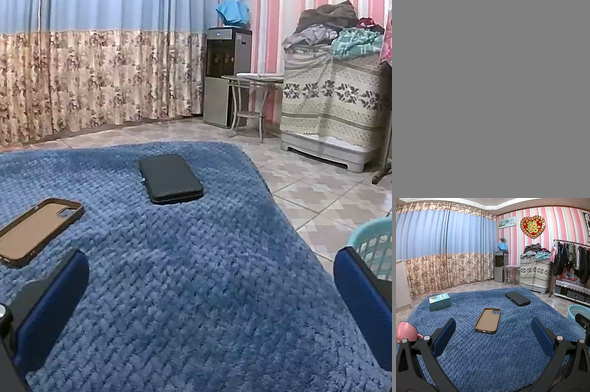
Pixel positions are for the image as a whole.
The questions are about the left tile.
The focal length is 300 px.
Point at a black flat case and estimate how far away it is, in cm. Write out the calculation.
Location: (171, 178)
Edge pixels: (143, 182), (195, 175)
Size in pixels = √((195 − 143)² + (182 − 175)²) = 52 px
Real size ≈ 8.4 cm
Depth = focal length × real size / size in pixels = 300 × 8.4 / 52 = 48.5 cm
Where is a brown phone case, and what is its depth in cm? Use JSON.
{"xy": [34, 229], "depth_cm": 33.3}
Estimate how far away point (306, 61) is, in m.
2.03
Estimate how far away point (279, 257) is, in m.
0.32
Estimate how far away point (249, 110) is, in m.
2.93
